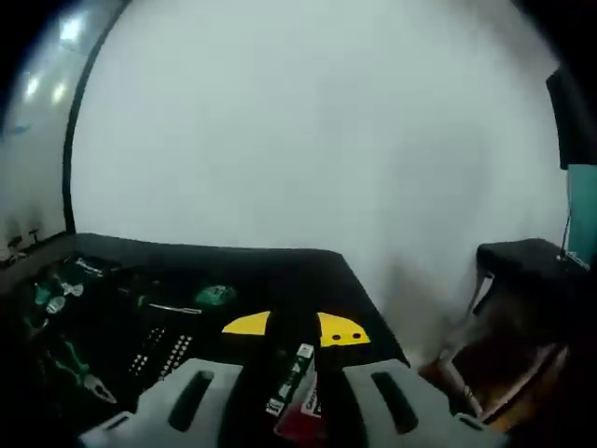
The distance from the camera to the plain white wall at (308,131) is 0.49m.
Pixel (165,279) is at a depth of 0.29m.
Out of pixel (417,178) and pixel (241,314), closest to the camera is pixel (241,314).
